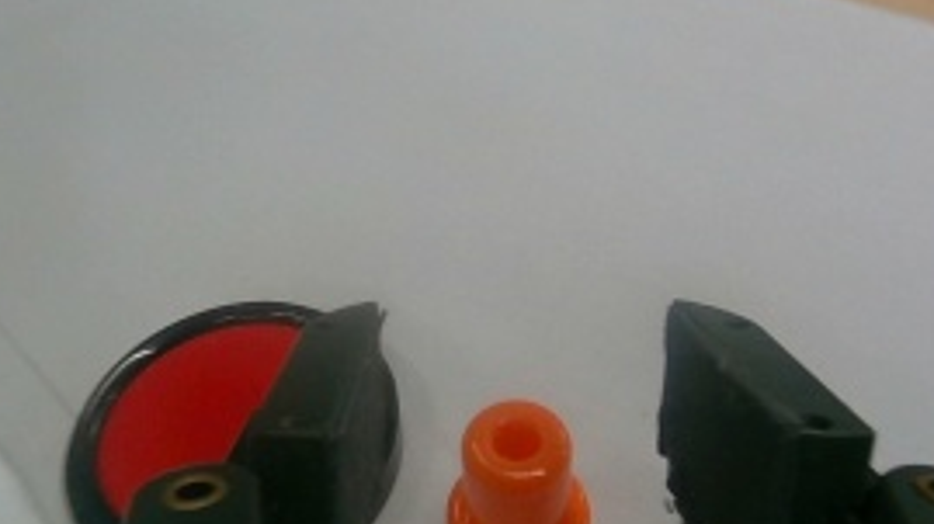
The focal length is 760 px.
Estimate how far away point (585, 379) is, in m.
0.174
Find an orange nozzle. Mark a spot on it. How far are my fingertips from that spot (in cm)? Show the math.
Where the fingertips would meet: pixel (516, 365), depth ≈ 11.2 cm
Orange nozzle: pixel (515, 504), depth ≈ 12.7 cm
Forward = object depth - fingertip depth = 12.7 - 11.2 = 1.5 cm
Right of the fingertips ≈ 0.1 cm
Down from the fingertips ≈ 2.4 cm
Total distance = sqrt(forward^2 + right^2 + down^2) = sqrt(1.5^2 + 0.1^2 + 2.4^2) = 2.8 cm
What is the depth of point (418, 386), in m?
0.176
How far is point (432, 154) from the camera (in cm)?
23.8
